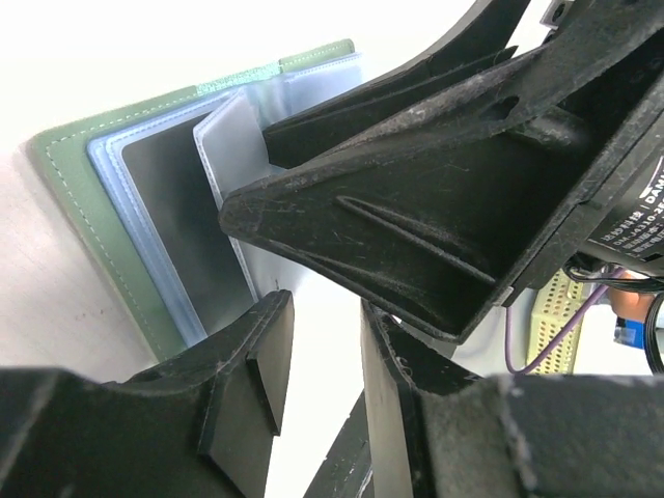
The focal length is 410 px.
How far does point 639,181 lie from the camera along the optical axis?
0.118 m

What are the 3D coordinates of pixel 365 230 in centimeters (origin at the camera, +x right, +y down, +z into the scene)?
(0.8, -0.6, 11.6)

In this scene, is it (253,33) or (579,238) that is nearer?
(579,238)

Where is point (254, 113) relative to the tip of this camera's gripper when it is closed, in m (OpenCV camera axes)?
(-0.029, -0.073, 0.015)

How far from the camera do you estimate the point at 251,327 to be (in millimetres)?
103

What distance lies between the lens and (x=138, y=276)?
0.447 feet

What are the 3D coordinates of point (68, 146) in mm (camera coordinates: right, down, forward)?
(-77, -31, 116)

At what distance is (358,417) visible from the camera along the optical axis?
11.09 inches

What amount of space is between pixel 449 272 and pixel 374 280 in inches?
0.88

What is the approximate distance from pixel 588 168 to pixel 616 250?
0.062m

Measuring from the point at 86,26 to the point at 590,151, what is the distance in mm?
139

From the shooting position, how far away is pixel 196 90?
0.480 feet

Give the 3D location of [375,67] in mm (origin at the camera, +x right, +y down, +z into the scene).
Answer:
(22, -108, 236)

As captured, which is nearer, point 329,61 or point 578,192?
point 578,192

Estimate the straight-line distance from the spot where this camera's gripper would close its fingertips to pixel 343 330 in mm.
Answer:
107

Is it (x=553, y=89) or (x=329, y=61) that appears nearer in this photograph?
(x=553, y=89)

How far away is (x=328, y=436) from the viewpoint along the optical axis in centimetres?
25.4

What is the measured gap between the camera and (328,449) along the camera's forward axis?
256 millimetres

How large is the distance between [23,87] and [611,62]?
14.1 centimetres

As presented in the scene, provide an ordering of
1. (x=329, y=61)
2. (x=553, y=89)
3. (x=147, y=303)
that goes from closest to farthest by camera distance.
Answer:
(x=553, y=89)
(x=147, y=303)
(x=329, y=61)

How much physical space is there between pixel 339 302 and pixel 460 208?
142 mm

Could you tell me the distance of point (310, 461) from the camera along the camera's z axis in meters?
0.242

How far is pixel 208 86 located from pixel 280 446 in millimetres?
179

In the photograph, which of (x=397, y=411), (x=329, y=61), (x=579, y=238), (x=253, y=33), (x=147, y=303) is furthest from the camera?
(x=329, y=61)

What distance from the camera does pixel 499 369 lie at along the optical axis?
608 millimetres

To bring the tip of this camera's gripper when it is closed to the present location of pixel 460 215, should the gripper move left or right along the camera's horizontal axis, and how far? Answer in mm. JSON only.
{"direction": "right", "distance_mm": 38}

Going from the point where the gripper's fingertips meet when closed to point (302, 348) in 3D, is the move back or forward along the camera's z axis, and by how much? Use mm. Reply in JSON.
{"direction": "forward", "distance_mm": 70}
